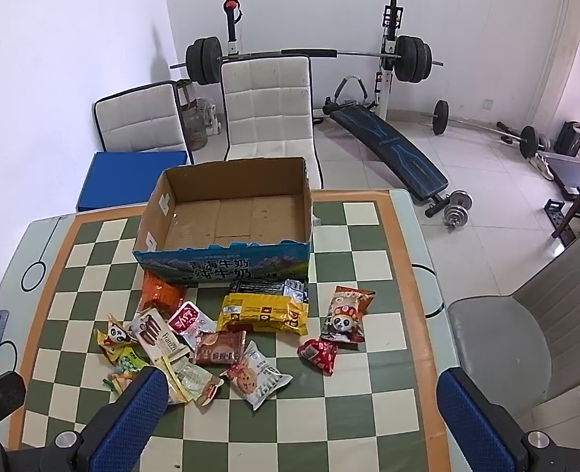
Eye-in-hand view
**Given the surface at [376, 361] and the surface at [475, 117], return the one closer to the camera.**
The surface at [376, 361].

**Depth reading at the surface at [390, 113]? No need to be exact.**
2.2 m.

**Is it the case that the surface at [313, 359] is closer to the camera than the surface at [41, 203]? (yes/no)**
Yes.

**Which would the camera see as farther away: the surface at [378, 80] or the surface at [317, 121]?**
The surface at [317, 121].

**What distance separates the surface at [475, 117] from the surface at [317, 121]? No need to be exact.**
1.3 m.

